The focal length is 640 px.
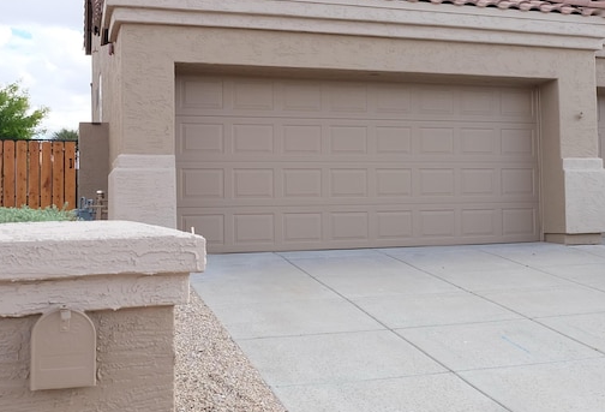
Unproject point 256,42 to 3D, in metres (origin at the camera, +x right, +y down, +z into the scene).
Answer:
(-0.67, -2.38, 9.20)

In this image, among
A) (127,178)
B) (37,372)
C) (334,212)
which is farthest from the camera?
(334,212)

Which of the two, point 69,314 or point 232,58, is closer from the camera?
point 69,314

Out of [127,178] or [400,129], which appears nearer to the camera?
[127,178]

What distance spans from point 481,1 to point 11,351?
31.6 feet

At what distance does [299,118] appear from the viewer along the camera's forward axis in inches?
391

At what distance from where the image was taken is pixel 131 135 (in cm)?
861

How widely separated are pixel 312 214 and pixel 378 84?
2384mm

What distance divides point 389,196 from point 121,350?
27.2 feet

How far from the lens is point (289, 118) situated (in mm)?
9905

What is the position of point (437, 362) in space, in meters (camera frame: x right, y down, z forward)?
(1.02, 1.18, 4.91)

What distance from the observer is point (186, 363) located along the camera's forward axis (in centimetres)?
452

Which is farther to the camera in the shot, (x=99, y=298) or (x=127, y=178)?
(x=127, y=178)

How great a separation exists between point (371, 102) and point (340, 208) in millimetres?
1791

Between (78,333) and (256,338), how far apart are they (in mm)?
3196

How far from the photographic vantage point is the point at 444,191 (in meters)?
10.7

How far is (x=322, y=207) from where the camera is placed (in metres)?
10.1

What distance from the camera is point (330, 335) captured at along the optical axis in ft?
18.0

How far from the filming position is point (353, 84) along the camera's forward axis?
33.5 feet

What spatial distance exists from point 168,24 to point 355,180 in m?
3.75

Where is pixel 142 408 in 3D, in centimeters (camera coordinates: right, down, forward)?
(-62, 78, 246)

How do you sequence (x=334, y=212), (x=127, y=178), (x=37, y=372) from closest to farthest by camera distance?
(x=37, y=372), (x=127, y=178), (x=334, y=212)

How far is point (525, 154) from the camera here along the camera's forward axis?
36.6ft
